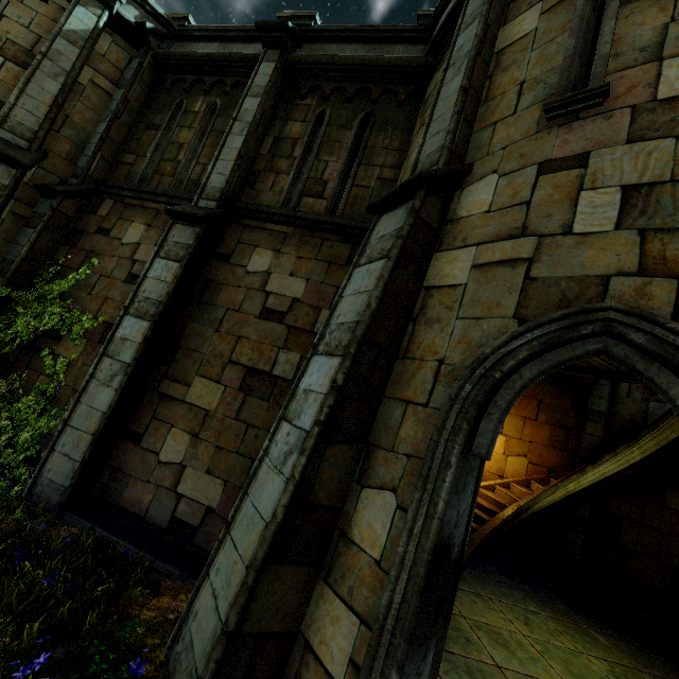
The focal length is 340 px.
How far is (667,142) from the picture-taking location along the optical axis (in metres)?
2.76

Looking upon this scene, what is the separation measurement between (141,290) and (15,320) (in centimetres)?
274

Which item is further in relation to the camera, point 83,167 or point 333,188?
point 83,167

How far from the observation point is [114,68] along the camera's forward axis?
7.95m

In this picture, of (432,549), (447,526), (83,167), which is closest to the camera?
(432,549)

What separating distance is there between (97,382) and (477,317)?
572cm

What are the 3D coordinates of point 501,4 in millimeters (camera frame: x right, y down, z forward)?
(2217, -4587, 4652)

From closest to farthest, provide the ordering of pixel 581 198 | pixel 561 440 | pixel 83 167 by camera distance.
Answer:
pixel 581 198
pixel 83 167
pixel 561 440

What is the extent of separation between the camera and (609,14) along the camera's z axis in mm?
3432

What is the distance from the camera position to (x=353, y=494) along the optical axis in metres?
3.24

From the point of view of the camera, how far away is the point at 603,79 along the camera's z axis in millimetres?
3234

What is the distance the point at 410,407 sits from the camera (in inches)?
126

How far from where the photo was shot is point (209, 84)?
7.90 m

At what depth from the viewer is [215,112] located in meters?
7.69

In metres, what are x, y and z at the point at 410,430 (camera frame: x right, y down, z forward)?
(0.64, 0.83, 3.10)

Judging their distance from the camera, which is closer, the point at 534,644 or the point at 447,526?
the point at 447,526

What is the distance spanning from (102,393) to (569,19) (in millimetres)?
7846

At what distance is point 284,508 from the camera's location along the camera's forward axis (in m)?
2.82

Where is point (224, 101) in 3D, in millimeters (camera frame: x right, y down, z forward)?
(-2640, -5462, 7785)

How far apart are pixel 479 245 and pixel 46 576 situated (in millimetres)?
5652

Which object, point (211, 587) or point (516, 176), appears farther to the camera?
point (516, 176)

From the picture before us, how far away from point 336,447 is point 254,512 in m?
0.99

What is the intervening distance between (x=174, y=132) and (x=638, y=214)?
29.3 feet
